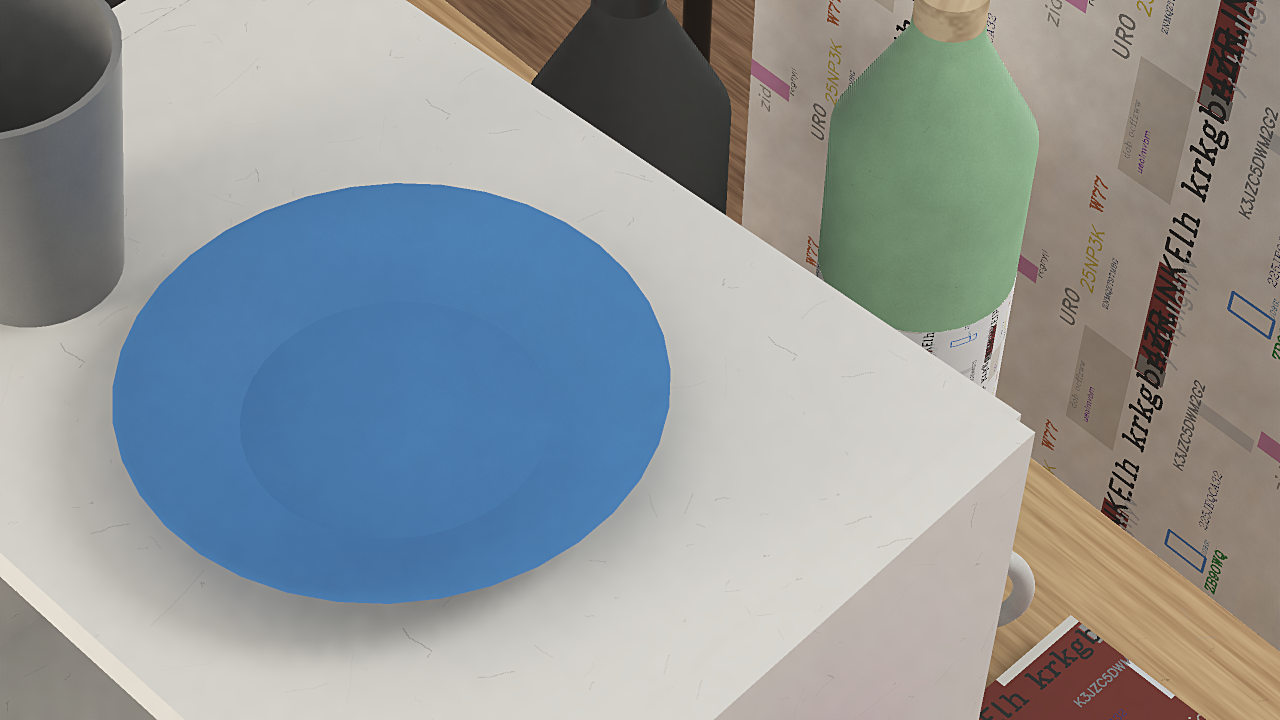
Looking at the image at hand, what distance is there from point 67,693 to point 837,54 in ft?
2.547

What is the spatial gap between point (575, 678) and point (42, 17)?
0.297 meters

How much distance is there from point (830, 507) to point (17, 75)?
0.323 m

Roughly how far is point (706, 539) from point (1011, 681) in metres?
0.350

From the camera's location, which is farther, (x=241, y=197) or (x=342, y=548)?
(x=241, y=197)

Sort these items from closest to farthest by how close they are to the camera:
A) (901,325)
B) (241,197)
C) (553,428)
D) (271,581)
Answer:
(271,581) < (553,428) < (241,197) < (901,325)

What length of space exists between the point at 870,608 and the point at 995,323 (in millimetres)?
305

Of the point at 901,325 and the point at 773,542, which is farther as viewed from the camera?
the point at 901,325

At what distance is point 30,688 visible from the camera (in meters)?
1.161

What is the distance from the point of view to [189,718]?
812mm

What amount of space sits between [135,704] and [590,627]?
1.270ft

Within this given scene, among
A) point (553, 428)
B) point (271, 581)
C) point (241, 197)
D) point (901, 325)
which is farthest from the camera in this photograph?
point (901, 325)

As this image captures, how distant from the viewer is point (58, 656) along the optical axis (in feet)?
3.849

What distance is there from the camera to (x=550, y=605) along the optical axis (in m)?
0.842

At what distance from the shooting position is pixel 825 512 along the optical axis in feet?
2.852

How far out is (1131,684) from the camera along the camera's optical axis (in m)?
1.168

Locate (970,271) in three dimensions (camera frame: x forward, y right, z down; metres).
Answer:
(1.101, 0.140, -0.037)

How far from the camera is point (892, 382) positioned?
2.979ft

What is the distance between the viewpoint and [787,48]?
5.825ft

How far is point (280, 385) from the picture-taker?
2.946 feet

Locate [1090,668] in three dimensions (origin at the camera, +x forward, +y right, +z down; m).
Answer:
(1.173, 0.203, 0.139)

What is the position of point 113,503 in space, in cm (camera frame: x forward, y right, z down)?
(86.8, -17.5, 4.8)
